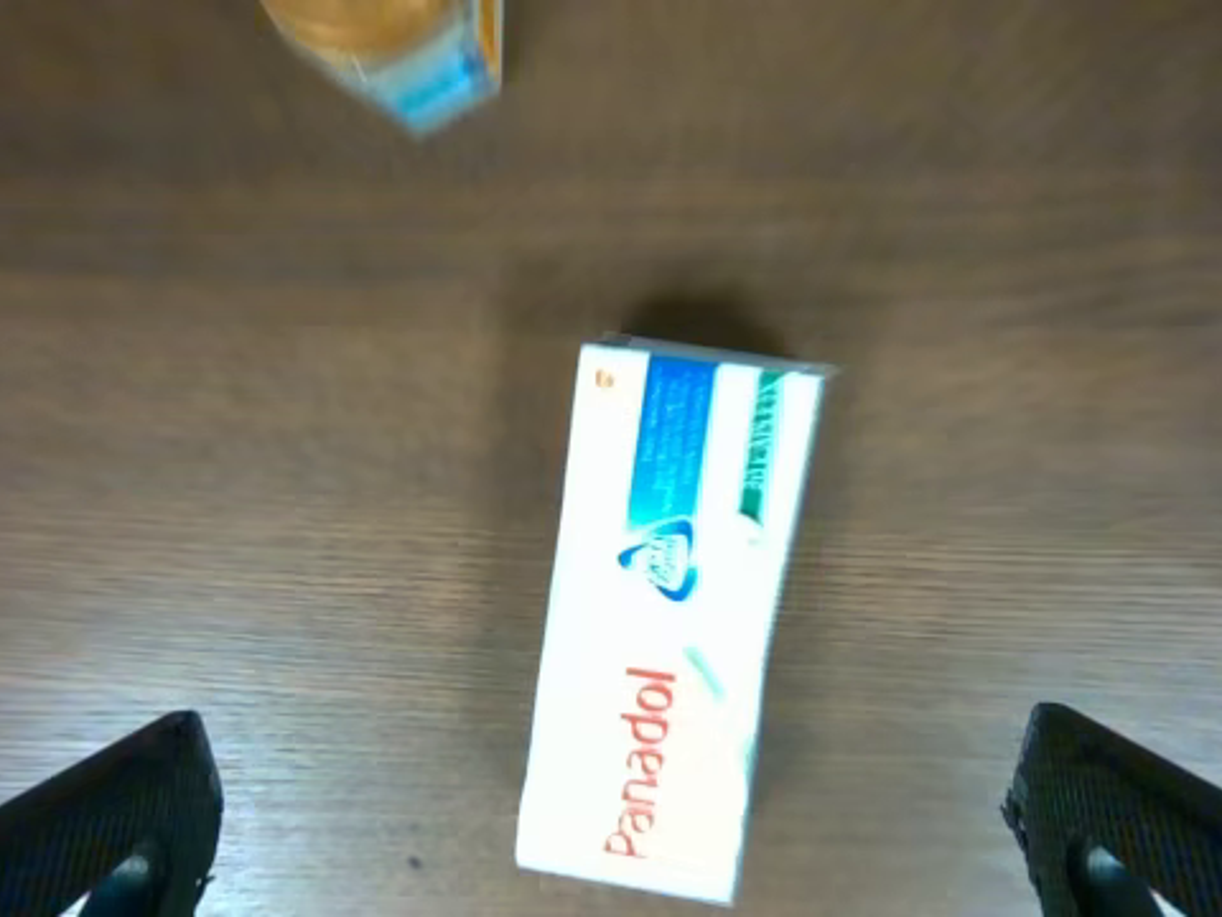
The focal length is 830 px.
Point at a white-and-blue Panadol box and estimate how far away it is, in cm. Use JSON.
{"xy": [691, 421], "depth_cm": 17.0}
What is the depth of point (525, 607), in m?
0.209
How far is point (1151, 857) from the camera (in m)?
0.072
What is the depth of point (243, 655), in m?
0.214
